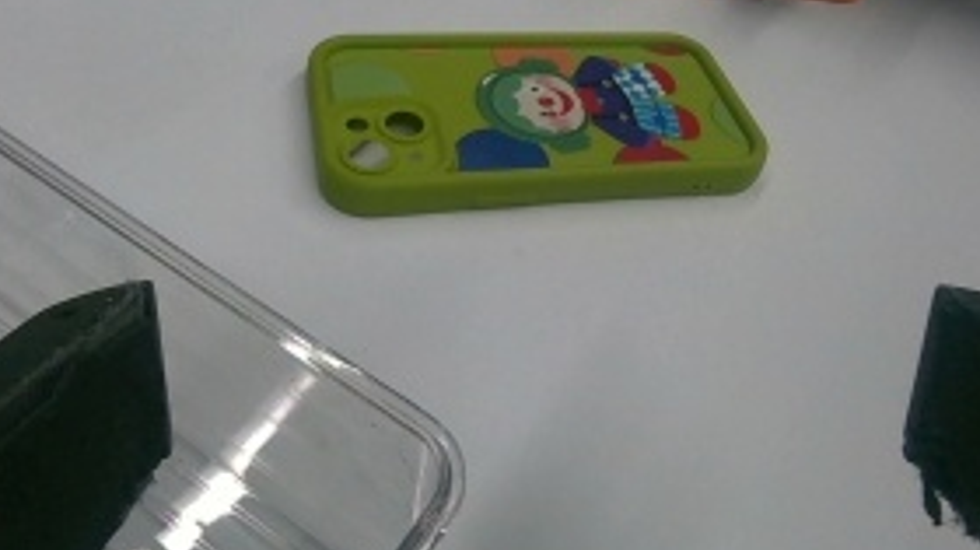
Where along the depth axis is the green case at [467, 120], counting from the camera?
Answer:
Somewhere near 24.8 centimeters.
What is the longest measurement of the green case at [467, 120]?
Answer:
around 15.0 centimeters
